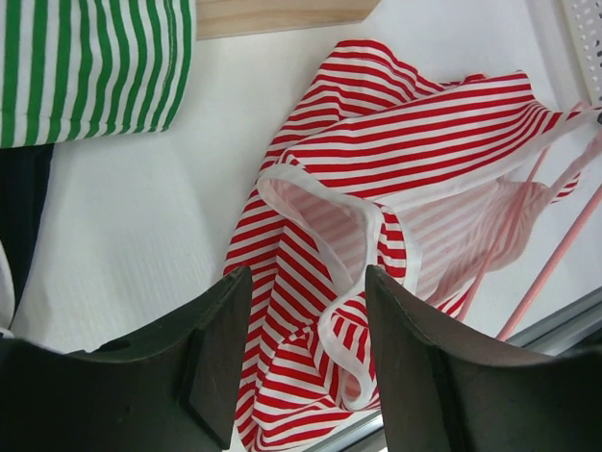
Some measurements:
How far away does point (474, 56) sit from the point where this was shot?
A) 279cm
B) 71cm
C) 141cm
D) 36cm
D
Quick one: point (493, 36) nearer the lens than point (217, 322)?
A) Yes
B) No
B
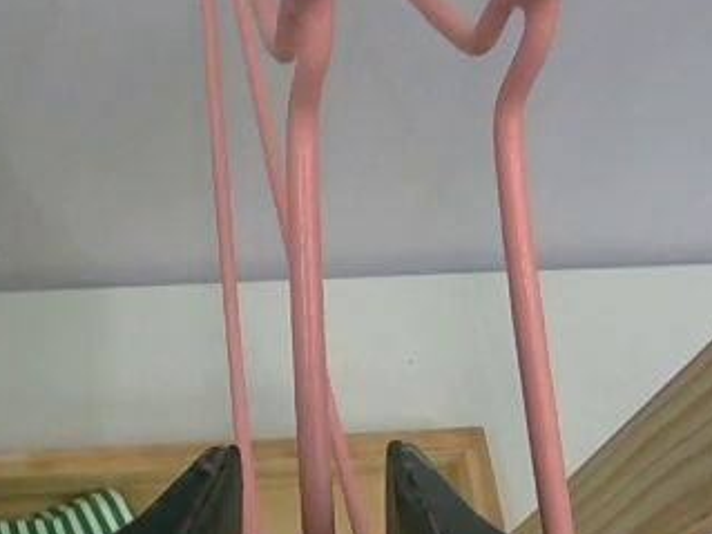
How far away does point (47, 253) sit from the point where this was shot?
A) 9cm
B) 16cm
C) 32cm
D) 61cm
D
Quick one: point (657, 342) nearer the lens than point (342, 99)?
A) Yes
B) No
B
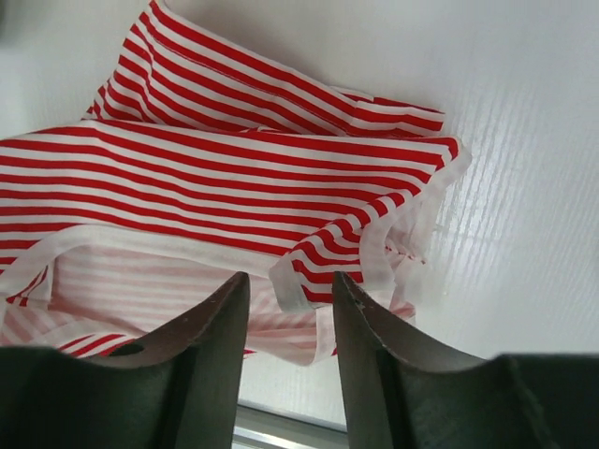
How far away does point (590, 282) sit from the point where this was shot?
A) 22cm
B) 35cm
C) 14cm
A
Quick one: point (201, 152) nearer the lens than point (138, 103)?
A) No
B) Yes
B
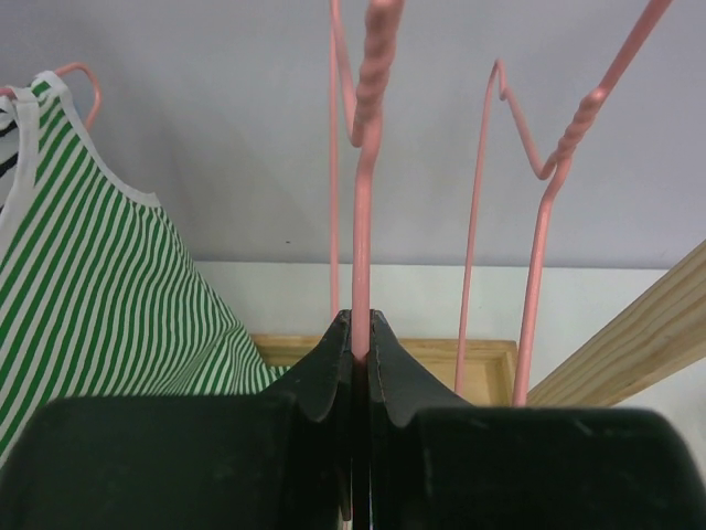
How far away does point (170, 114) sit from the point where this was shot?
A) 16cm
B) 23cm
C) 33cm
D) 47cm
D
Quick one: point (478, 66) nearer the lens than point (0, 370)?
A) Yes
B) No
B
